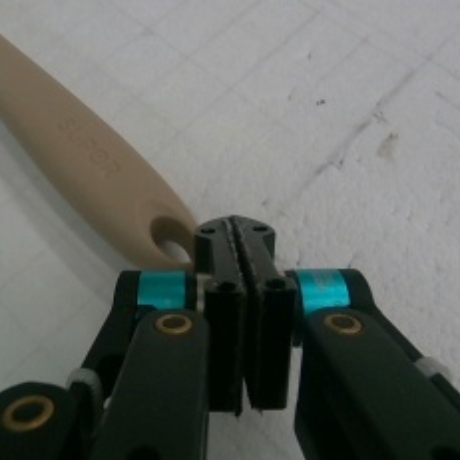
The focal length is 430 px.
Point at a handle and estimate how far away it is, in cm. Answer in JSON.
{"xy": [98, 172], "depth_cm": 9.9}
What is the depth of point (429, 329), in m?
0.111
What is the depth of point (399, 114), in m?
0.137
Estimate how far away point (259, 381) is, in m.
0.077
